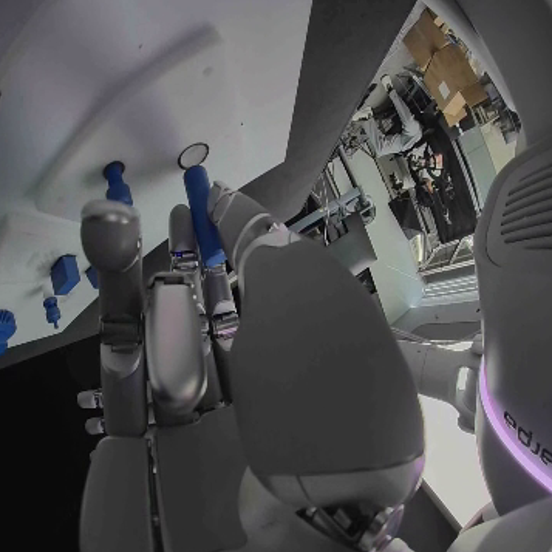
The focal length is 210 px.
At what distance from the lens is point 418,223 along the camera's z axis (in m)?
2.50

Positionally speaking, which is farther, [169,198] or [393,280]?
[393,280]

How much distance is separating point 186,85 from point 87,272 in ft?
0.51

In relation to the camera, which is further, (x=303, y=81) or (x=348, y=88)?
(x=348, y=88)

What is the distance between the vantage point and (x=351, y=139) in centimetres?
242.0

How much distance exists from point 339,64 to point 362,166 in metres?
3.20

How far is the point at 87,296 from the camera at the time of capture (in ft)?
0.61

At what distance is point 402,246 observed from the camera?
3014 millimetres

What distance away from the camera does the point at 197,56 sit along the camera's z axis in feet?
0.21

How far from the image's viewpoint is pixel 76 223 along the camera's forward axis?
0.09 m

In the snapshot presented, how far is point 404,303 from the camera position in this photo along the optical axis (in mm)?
3164

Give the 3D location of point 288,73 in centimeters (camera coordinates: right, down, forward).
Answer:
(1.0, -10.3, 10.9)

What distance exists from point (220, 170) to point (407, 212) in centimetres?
320.0

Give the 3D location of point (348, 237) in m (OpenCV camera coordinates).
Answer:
(0.521, -0.220, 1.431)

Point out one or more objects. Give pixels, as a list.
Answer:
- blue peg [201, 214]

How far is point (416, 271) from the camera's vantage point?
3.08m

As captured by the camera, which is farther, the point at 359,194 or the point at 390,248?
the point at 390,248

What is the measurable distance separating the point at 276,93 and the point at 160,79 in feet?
0.27
